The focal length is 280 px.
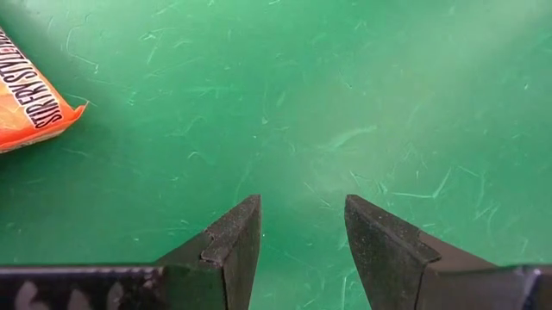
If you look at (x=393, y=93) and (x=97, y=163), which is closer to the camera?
(x=97, y=163)

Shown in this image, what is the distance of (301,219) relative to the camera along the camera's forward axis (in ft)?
0.581

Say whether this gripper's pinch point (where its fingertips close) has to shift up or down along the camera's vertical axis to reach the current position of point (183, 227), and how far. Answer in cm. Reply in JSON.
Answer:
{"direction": "down", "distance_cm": 2.3}

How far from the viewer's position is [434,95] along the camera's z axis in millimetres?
201

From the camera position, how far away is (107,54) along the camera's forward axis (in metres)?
0.178

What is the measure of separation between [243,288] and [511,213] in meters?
0.210

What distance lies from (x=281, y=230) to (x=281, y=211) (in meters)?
0.012

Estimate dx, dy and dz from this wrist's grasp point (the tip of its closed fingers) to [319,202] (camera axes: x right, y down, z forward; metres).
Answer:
(0.016, 0.010, 0.070)

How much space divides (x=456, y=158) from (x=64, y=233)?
257 millimetres

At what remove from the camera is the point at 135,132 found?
0.173m

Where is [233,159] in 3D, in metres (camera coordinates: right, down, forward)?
(-0.029, 0.001, 0.178)

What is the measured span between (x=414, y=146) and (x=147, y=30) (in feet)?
0.645

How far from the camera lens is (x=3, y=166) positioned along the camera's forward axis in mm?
162

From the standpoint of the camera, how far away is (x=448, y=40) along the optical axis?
0.687 ft

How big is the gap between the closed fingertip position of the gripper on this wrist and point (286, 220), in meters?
0.070

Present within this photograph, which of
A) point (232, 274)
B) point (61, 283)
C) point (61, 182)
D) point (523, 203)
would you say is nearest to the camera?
point (61, 283)

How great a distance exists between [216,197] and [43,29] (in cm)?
15.3

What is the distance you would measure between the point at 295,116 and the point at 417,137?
0.285ft

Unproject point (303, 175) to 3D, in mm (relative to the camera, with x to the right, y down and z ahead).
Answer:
(16, 11, 181)

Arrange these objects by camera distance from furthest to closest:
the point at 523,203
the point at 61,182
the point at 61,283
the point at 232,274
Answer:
1. the point at 523,203
2. the point at 61,182
3. the point at 232,274
4. the point at 61,283

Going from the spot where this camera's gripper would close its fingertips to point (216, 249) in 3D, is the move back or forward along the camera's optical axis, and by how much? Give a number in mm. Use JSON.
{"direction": "back", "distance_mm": 45}

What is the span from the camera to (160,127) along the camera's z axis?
0.576ft

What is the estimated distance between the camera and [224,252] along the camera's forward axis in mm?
62

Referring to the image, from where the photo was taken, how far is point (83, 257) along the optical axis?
0.526 feet

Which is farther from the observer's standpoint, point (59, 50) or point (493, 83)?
point (493, 83)

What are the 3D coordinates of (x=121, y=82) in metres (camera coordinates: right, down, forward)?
(-0.100, -0.048, 0.177)

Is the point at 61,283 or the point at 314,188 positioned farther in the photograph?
the point at 314,188
